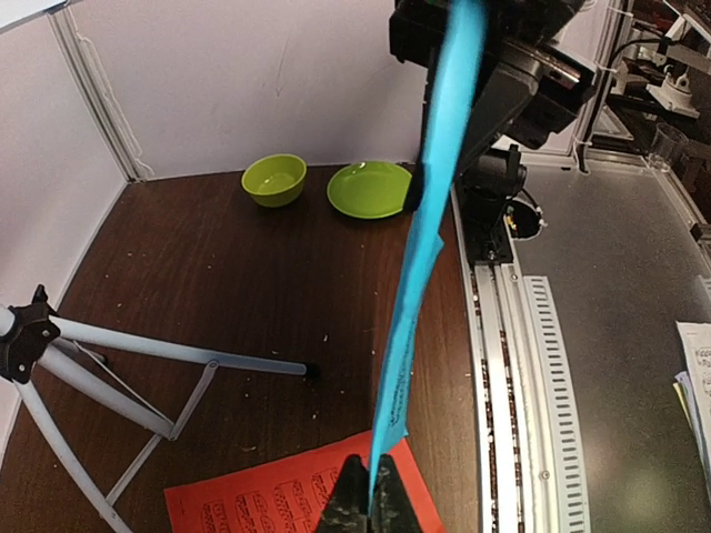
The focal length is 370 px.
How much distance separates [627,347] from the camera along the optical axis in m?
0.428

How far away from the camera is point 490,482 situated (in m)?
0.354

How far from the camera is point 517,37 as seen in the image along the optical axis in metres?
0.128

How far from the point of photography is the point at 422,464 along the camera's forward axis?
373mm

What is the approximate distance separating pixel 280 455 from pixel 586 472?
0.355 metres

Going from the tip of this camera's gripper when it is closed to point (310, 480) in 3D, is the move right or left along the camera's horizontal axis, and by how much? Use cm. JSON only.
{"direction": "left", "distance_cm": 6.1}

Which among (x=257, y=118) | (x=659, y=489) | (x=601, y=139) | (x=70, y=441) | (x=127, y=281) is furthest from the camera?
(x=601, y=139)

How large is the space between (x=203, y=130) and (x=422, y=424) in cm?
71.4

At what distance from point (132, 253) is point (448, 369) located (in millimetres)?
572

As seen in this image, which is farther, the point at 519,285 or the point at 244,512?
the point at 519,285

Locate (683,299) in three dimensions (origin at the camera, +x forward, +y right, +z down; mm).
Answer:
(462, 525, 36)

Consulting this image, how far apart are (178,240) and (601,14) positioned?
848 millimetres

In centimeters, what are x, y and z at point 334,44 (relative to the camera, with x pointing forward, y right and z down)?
(56.9, -5.3, -40.9)

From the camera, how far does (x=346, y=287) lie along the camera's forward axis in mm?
524

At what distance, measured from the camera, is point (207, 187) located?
0.689 meters

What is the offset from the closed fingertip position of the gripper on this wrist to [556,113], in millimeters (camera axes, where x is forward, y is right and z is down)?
(69, 97, -137)

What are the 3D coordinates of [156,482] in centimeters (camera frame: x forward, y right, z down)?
(36.1, -25.6, 25.1)

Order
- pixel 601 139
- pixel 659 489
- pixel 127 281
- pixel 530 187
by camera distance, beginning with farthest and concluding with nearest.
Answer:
pixel 601 139 → pixel 530 187 → pixel 127 281 → pixel 659 489

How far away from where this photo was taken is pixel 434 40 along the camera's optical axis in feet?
0.452

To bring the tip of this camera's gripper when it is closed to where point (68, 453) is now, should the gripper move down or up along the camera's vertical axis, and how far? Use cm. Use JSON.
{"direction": "down", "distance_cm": 7.8}

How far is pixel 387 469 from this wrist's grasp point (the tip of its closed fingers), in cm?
1.4

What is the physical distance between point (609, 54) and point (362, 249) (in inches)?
22.47

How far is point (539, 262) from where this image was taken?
1.729 feet

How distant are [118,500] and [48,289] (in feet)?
1.389

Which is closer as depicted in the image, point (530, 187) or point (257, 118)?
point (530, 187)

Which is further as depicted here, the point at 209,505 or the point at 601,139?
the point at 601,139

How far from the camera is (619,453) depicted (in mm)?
346
